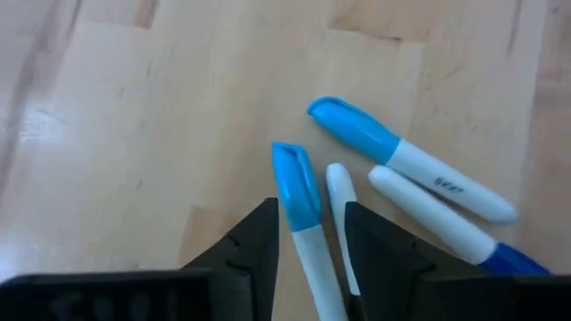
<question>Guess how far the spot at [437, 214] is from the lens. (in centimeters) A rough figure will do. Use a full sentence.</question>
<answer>The spot at [437, 214] has a depth from the camera of 11 centimeters.</answer>
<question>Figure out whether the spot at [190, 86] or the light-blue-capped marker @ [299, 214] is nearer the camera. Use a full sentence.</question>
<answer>Of the light-blue-capped marker @ [299, 214] and the spot at [190, 86], the lower depth value goes to the light-blue-capped marker @ [299, 214].</answer>
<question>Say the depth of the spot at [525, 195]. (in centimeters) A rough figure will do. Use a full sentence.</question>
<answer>Looking through the camera, the spot at [525, 195] is about 11 centimeters away.</answer>
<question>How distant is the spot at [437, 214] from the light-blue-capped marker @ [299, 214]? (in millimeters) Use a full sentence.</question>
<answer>The 3D distance between the light-blue-capped marker @ [299, 214] and the spot at [437, 214] comes to 53 millimeters.</answer>
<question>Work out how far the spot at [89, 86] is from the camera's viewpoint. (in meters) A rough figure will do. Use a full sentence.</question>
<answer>In camera coordinates, the spot at [89, 86] has a depth of 0.14 meters.</answer>
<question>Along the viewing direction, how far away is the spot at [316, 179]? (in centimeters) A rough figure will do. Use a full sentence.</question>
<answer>The estimated depth of the spot at [316, 179] from the camera is 12 centimeters.</answer>
